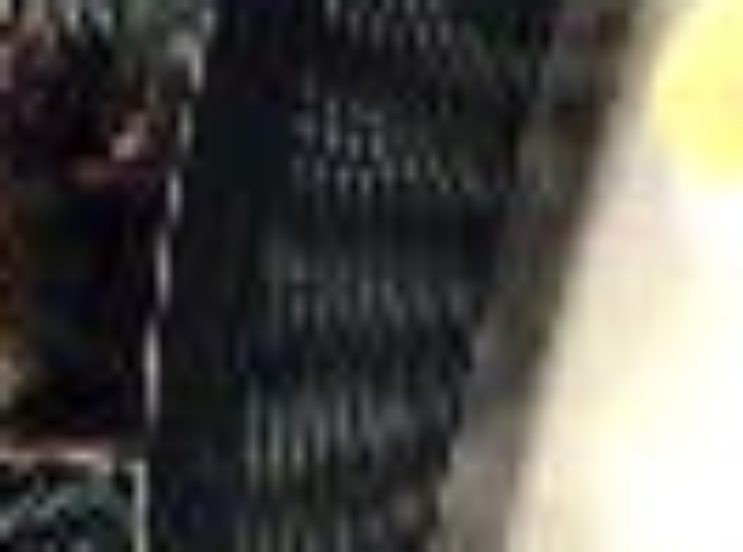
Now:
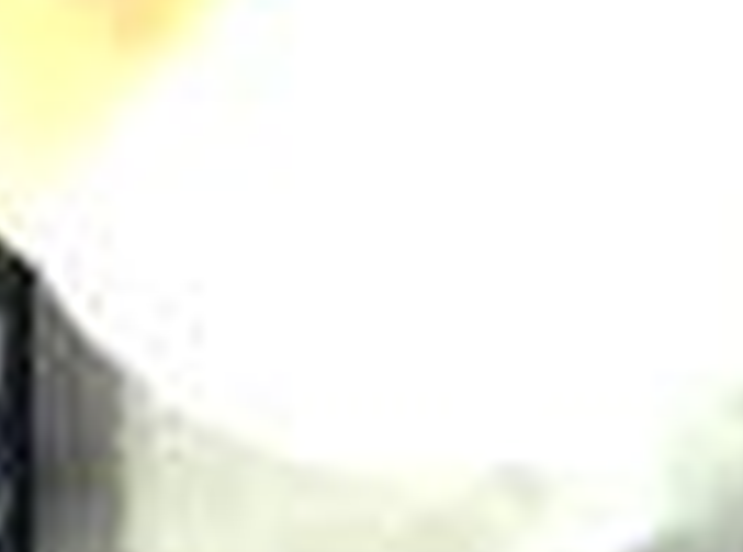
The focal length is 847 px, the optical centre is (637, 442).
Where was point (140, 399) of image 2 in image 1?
[571, 330]
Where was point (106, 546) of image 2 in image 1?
[525, 428]
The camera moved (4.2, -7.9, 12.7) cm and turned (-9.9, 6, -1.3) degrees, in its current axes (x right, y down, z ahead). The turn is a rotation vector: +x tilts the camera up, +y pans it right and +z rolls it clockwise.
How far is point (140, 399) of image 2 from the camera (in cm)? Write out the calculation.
In image 1: (571, 330)
Lens distortion: too large to triangulate
Depth by eye ≈ 14.4 cm
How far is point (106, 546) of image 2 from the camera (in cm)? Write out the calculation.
In image 1: (525, 428)
Lens distortion: too large to triangulate
Depth by eye ≈ 16.1 cm
